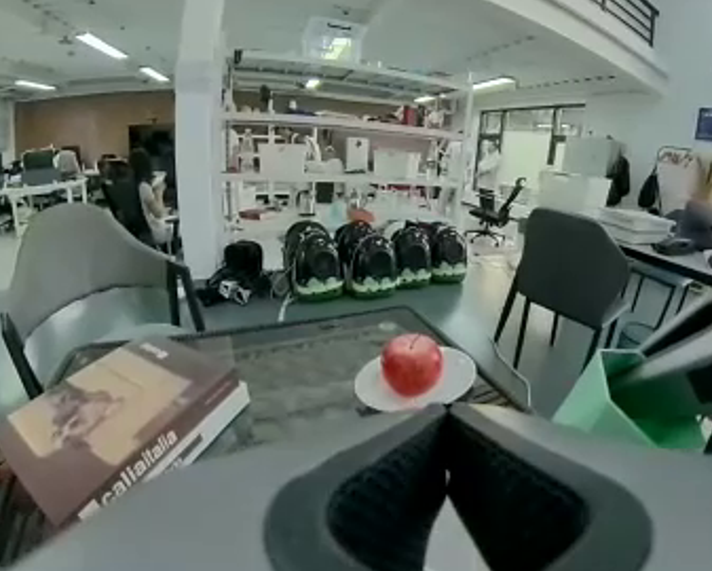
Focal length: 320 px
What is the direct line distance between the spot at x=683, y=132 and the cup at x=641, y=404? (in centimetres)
501.1 centimetres.
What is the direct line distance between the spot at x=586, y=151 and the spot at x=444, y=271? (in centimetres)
352.3 centimetres.
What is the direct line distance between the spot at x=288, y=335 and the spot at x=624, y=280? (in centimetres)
103.5 centimetres.
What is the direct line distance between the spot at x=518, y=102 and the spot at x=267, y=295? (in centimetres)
574.1 centimetres.
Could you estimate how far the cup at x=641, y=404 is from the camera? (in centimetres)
11.8 centimetres.
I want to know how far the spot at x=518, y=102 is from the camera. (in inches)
193.2 inches.
